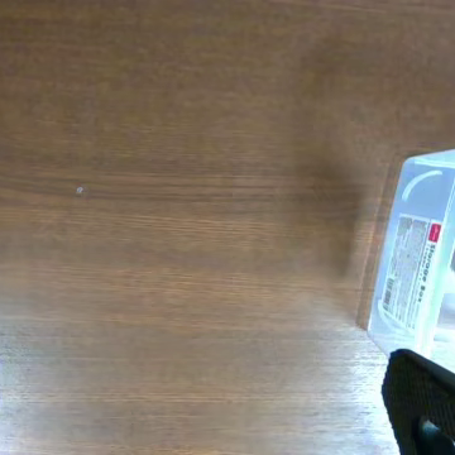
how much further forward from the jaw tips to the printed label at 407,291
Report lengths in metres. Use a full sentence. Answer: Ignoring sideways offset, the printed label at 407,291 is ahead of the fingertips along the approach axis by 0.175 metres.
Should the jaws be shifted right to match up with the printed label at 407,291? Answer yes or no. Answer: yes
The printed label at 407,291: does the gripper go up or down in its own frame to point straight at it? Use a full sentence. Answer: To aim directly at the printed label at 407,291, the end effector must shift, in its own frame, down.
